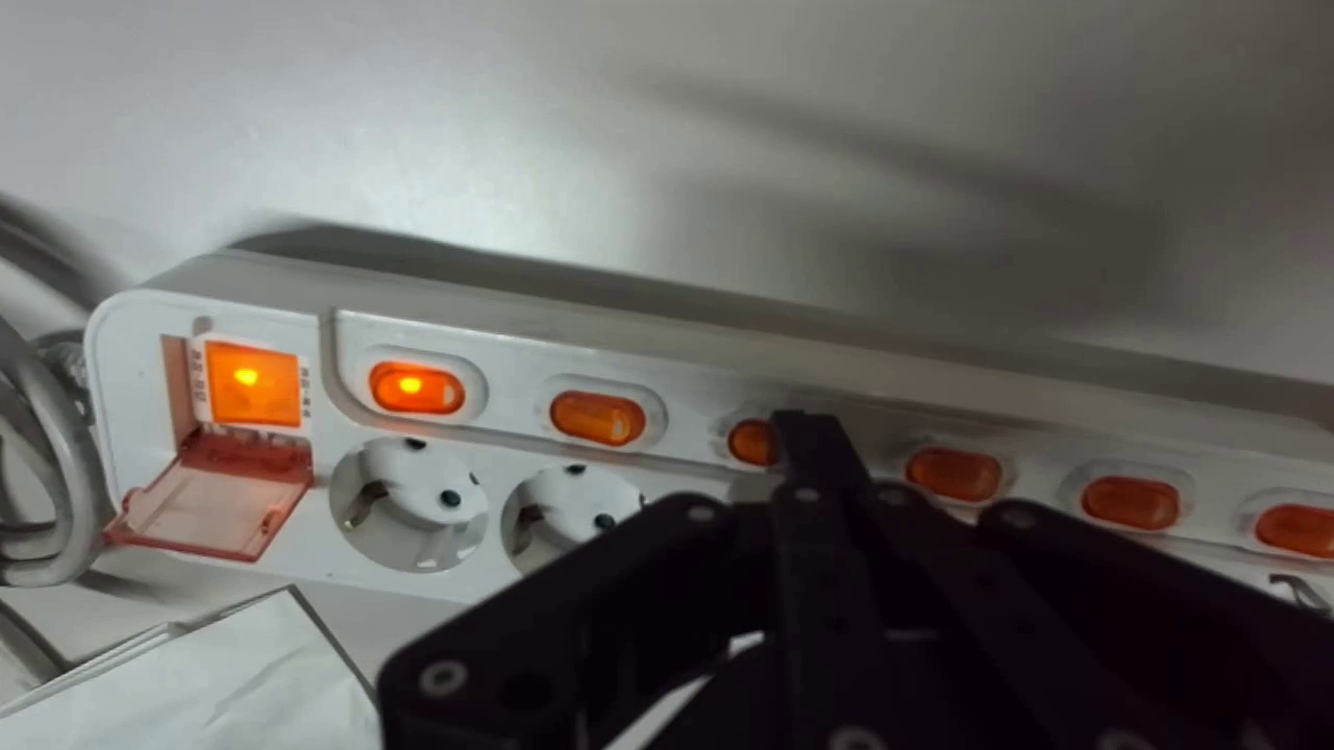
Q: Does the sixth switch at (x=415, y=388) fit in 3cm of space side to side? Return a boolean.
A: true
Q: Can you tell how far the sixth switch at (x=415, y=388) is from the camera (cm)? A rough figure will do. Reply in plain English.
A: In this image, the depth of the sixth switch at (x=415, y=388) is roughly 18cm.
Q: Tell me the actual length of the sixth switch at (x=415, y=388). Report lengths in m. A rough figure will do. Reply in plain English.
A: The maximum extent of the sixth switch at (x=415, y=388) is roughly 0.02m.
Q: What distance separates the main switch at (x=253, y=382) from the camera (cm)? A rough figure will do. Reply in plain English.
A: The main switch at (x=253, y=382) appears at a camera distance of 18cm.
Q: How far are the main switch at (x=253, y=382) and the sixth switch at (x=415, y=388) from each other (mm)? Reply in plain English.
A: From the main switch at (x=253, y=382) to the sixth switch at (x=415, y=388) it is 39mm.
